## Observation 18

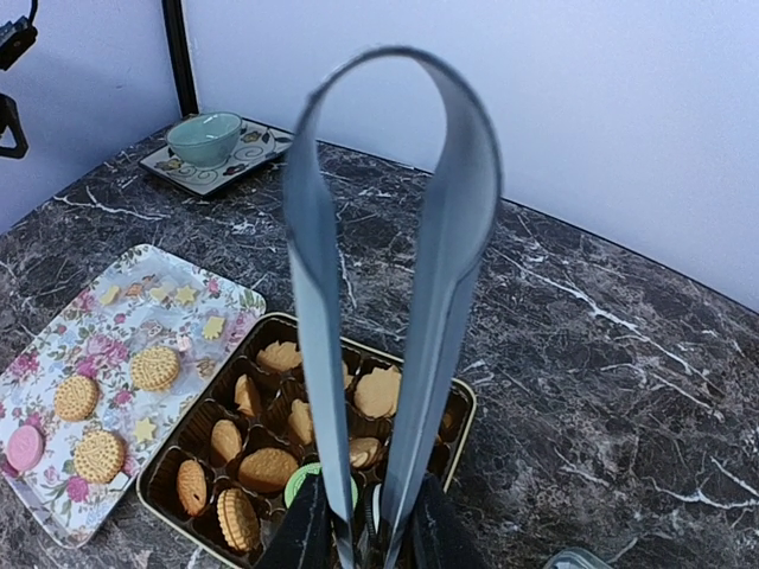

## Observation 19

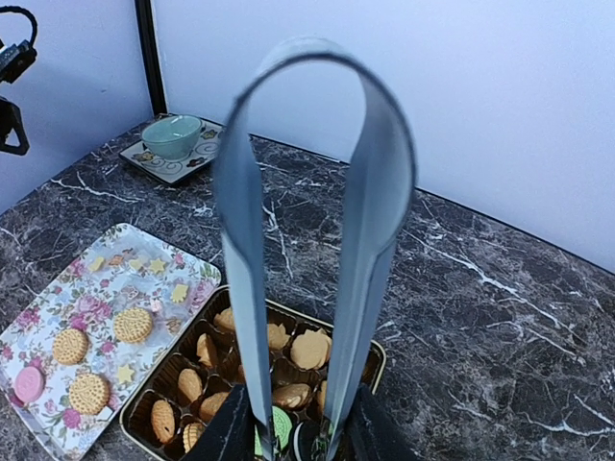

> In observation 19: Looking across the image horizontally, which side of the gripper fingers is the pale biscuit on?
Left
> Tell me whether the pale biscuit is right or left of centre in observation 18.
Left
